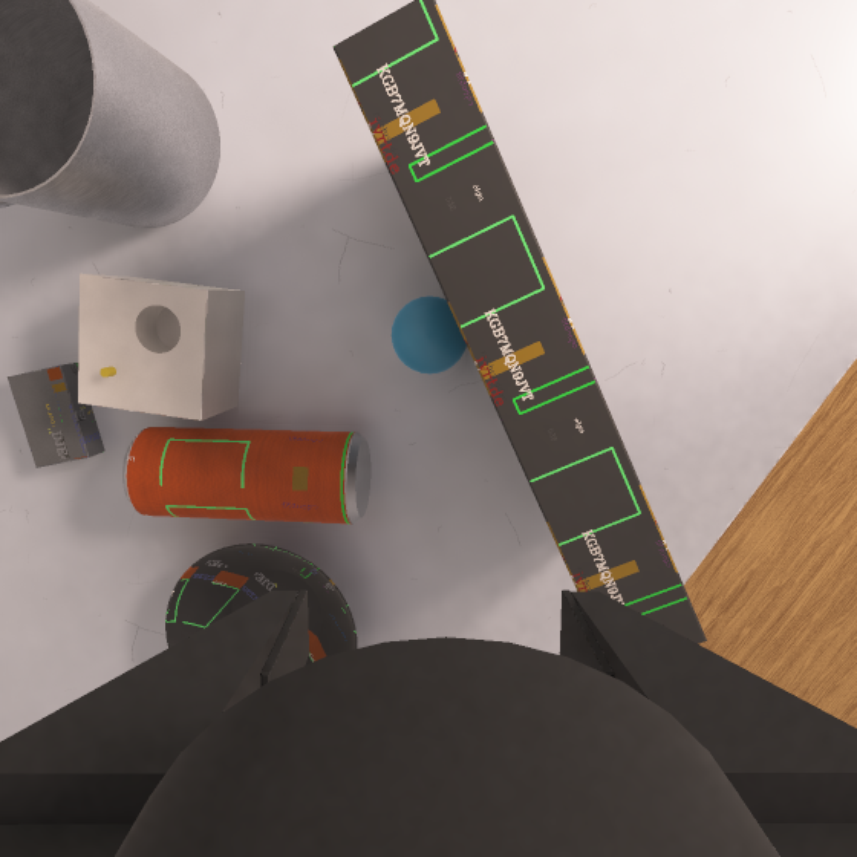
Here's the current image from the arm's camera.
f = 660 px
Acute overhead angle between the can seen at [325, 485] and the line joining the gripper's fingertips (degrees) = 0
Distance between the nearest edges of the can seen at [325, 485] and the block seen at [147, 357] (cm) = 1.0
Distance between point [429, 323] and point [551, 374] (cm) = 13.5
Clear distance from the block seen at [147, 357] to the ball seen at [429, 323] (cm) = 9.4
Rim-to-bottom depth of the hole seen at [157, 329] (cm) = 2.2
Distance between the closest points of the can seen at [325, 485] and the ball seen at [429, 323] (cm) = 4.8
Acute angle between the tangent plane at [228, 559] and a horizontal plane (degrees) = 49
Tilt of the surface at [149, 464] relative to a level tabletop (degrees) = 24
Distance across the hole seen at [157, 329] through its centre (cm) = 2.6
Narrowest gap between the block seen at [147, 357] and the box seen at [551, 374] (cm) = 11.9
